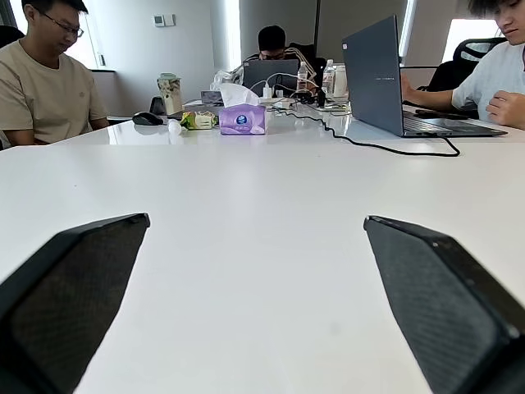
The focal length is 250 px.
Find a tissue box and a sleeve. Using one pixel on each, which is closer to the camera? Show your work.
Tissue box: at (243, 119), depth ≈ 63.4 cm
Sleeve: at (15, 114), depth ≈ 86.1 cm
Compare the depths: 63.4 < 86.1
Closer to the camera: tissue box
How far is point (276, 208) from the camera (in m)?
0.29
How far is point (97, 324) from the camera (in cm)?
6.8
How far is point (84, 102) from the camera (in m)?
1.09
